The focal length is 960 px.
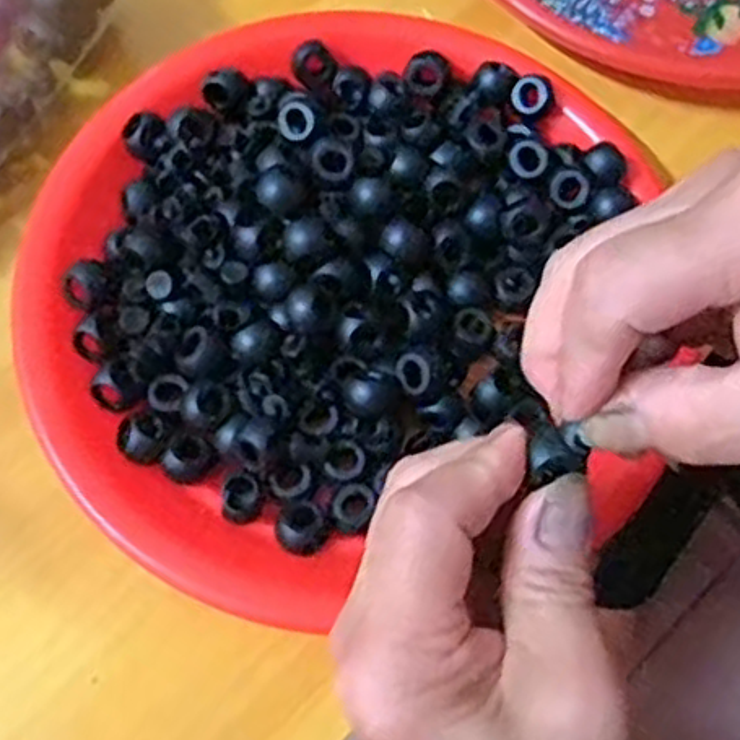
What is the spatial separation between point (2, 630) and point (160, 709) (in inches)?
2.27

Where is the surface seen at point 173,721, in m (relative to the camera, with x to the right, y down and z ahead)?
(-0.062, 0.111, 0.313)

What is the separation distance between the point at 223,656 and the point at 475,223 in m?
0.172

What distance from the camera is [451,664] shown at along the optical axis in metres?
0.212

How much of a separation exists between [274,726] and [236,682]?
0.060ft

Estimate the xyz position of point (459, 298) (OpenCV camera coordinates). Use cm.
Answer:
(3.2, -2.6, 34.5)

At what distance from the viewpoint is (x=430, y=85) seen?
362 millimetres

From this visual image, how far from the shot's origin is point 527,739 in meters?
0.210

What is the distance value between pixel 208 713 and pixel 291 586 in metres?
0.052

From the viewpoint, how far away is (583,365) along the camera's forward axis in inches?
8.73

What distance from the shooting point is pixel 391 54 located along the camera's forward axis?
382 mm

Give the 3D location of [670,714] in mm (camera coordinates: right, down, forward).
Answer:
(207, 236, 670)

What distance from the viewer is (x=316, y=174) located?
1.092 feet

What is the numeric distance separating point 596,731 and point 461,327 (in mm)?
160

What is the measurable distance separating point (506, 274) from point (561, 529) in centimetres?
13.8

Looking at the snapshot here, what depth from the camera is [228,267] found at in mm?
330

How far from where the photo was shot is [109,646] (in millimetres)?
319

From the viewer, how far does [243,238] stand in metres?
0.328
